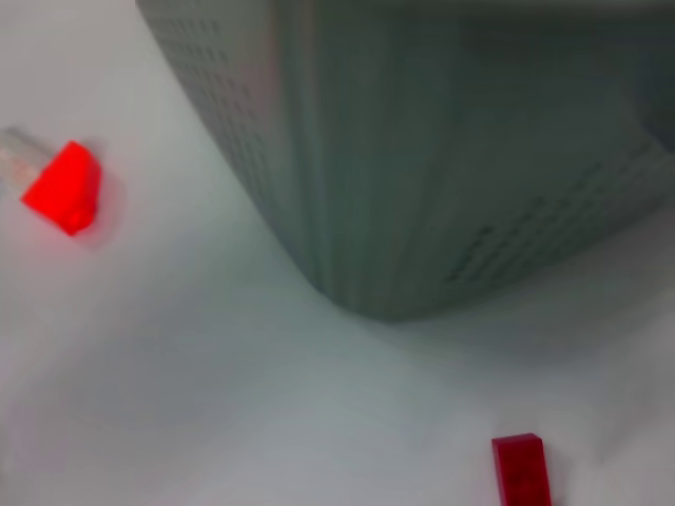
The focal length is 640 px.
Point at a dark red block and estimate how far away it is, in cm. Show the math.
Pixel: (519, 468)
Edges: (497, 475), (546, 468)
Size in pixels = √((546 − 497)² + (475 − 468)²) = 49 px
Physical size ≈ 1.7 cm
Depth = focal length × physical size / size in pixels = 640 × 1.7 / 49 = 22.2 cm
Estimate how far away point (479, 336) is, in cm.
24.4
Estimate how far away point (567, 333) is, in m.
0.244
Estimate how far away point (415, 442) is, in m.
0.230
